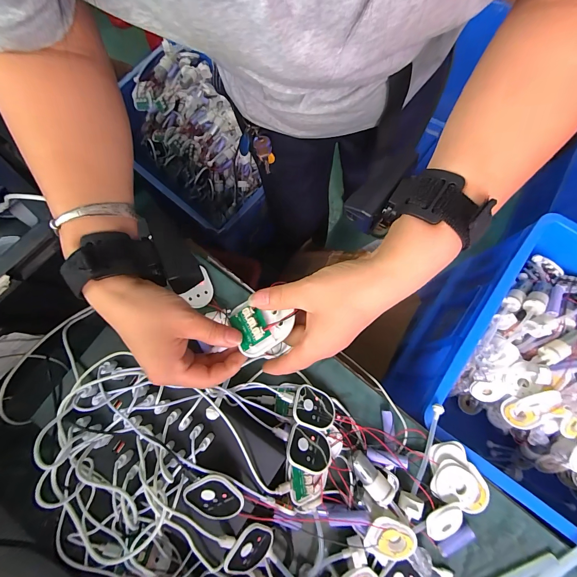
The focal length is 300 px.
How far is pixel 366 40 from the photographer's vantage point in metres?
0.181

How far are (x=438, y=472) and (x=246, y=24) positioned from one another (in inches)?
19.35

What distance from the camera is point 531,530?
1.286ft

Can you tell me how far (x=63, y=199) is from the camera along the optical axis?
23.3 cm

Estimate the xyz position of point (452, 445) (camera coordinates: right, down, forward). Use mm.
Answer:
(218, 210, 398)

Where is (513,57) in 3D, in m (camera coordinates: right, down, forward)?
(0.137, -0.141, 0.182)

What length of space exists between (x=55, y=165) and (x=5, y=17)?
0.282ft

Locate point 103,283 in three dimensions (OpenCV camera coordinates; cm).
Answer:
(-13.4, -0.4, 21.6)

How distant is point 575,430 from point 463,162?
530mm

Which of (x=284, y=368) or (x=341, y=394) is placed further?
(x=341, y=394)

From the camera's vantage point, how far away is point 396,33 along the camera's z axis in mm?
179

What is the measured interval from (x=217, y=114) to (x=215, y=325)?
0.787 metres

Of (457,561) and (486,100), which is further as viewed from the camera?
(457,561)

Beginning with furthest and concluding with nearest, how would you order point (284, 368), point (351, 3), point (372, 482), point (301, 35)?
point (372, 482)
point (284, 368)
point (301, 35)
point (351, 3)

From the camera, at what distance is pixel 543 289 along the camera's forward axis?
0.476m

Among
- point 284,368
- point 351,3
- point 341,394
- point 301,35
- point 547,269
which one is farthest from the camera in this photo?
point 547,269

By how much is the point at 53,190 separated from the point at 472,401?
0.751 m

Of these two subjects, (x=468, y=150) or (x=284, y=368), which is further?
(x=284, y=368)

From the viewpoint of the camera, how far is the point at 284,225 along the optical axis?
3.059ft

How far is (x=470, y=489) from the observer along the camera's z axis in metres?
0.381

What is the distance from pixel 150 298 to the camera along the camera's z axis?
220 millimetres

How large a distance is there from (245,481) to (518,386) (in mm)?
427

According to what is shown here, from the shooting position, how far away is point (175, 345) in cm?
22.3
